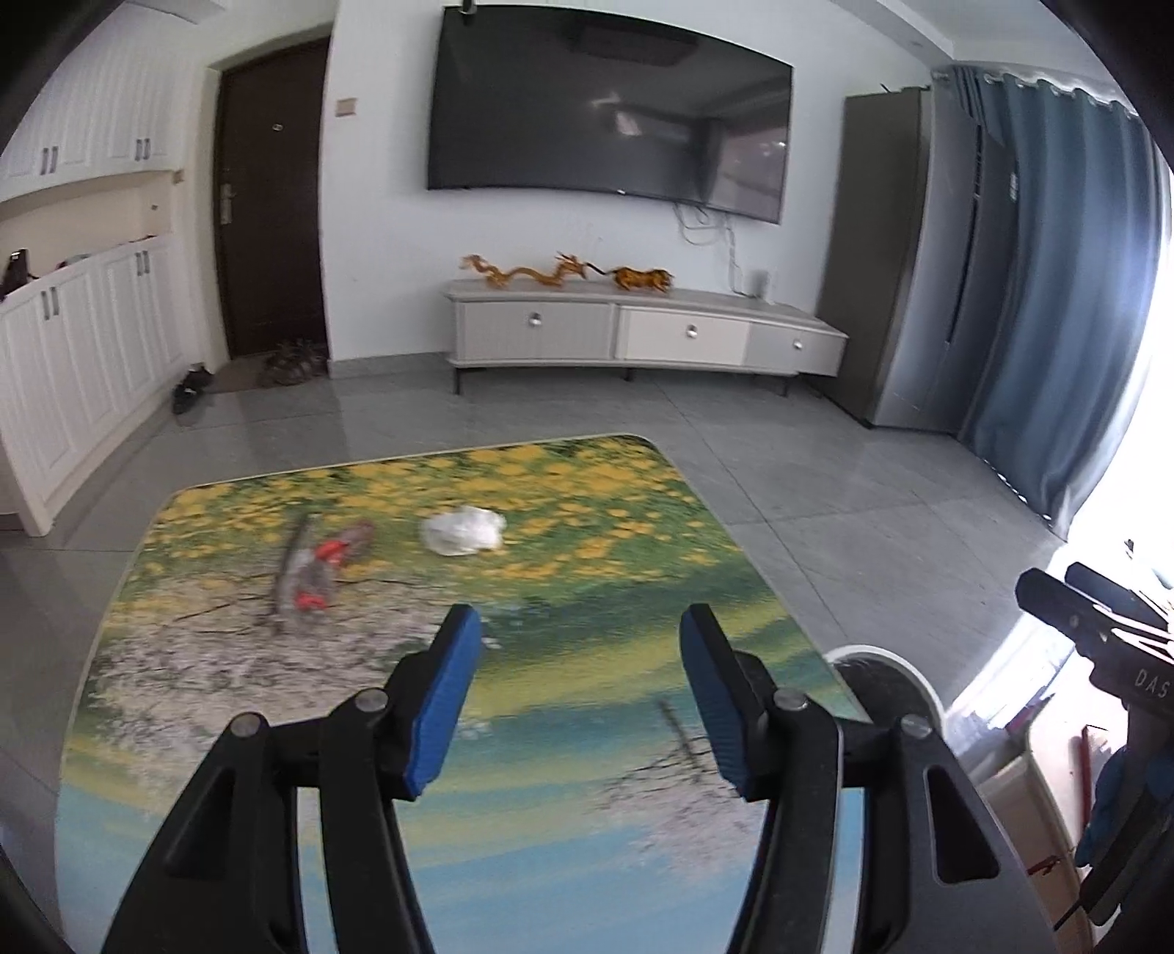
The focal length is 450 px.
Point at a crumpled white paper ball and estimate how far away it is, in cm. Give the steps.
Location: (464, 529)
Edge pixels: (460, 506), (467, 555)
Span in the image = sqrt((467 - 460)^2 + (555 - 506)^2) = 49 px
True span: about 3.9 cm
Depth = focal length * true span / span in the image = 450 * 3.9 / 49 = 35.8 cm
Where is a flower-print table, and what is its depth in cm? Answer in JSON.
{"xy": [587, 500], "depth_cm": 42.1}
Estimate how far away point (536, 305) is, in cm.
154.5
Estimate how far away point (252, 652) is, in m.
0.24
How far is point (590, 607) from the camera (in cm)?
31.5
